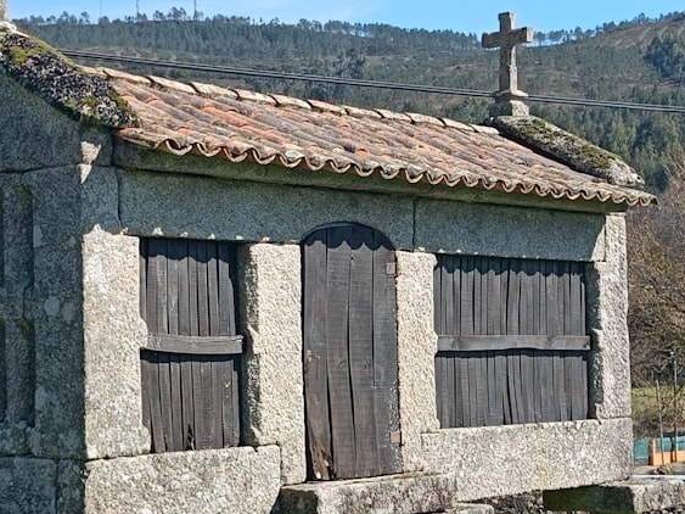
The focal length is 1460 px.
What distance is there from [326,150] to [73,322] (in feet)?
6.48

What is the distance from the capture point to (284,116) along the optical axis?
9172 millimetres

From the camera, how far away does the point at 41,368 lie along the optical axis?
720 centimetres

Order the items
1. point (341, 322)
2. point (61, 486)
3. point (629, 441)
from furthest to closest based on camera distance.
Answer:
point (629, 441)
point (341, 322)
point (61, 486)

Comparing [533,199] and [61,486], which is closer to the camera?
[61,486]

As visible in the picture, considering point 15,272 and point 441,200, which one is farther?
point 441,200

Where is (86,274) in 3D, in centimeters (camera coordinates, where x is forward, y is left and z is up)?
(704, 124, -9)

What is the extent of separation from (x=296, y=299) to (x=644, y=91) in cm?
7425

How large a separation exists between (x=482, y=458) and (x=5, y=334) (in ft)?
11.1

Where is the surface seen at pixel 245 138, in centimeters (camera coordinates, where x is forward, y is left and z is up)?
(783, 52, 64)

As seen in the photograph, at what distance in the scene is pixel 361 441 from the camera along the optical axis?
27.9 ft

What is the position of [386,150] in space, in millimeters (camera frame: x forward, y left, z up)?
(8962, -267, 652)

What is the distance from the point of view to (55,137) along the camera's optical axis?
724cm

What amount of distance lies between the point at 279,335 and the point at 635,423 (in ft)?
84.9

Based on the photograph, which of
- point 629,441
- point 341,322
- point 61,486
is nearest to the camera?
point 61,486

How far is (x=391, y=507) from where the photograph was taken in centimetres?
831

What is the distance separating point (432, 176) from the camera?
339 inches

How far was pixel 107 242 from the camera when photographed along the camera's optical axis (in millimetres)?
7161

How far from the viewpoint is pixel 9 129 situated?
7486 millimetres

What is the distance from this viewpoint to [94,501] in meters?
6.98

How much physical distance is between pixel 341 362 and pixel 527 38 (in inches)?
163

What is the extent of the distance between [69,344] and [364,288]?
215cm

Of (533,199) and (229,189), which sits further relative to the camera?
(533,199)
